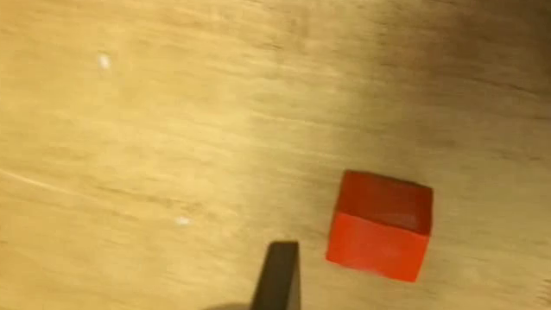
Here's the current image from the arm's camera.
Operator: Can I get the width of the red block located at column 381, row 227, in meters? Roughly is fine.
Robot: About 0.04 m, judging by the image.
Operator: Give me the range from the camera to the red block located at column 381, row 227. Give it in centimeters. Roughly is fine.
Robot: About 26 cm from the camera.
